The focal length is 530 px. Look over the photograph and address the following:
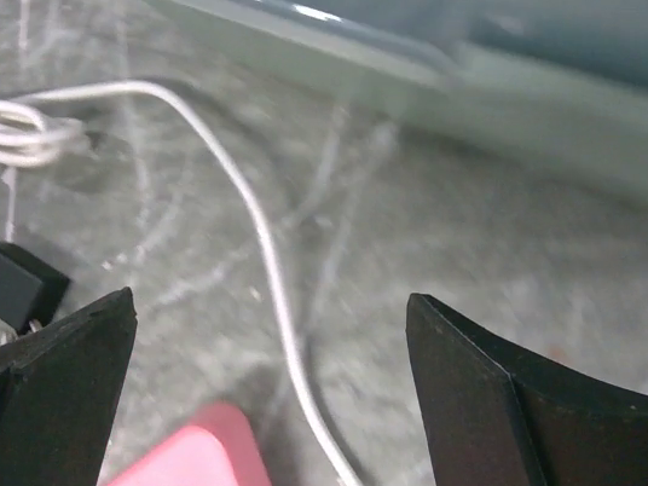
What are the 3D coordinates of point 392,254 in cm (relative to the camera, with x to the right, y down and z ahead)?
(3.5, 0.6, 27.9)

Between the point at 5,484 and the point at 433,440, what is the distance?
8.8cm

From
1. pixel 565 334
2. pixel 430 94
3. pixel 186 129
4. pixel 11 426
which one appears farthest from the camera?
pixel 186 129

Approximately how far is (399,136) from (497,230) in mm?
70

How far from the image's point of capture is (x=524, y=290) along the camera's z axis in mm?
268

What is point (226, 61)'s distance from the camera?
302 millimetres

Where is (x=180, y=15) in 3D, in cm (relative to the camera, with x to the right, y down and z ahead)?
(-6.9, -10.9, 24.6)

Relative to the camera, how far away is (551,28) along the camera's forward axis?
0.150 m

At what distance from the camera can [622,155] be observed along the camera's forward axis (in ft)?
0.493

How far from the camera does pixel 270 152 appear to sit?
11.56 inches

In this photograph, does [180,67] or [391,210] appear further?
[180,67]

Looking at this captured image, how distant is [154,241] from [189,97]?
87 millimetres

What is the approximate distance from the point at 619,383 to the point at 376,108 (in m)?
0.179

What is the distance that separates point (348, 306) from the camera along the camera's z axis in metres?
0.280

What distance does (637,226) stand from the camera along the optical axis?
26.2 cm

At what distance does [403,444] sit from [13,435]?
221 mm

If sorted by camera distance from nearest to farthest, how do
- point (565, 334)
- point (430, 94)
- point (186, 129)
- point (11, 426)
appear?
point (11, 426)
point (430, 94)
point (565, 334)
point (186, 129)

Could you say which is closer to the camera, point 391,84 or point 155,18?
point 391,84

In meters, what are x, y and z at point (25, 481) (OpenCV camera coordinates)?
(-0.051, 0.041, 0.086)

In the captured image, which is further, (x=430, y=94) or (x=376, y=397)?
(x=376, y=397)

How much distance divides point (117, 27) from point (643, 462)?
34.3cm

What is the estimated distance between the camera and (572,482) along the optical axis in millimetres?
65

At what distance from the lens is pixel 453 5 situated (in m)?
0.160
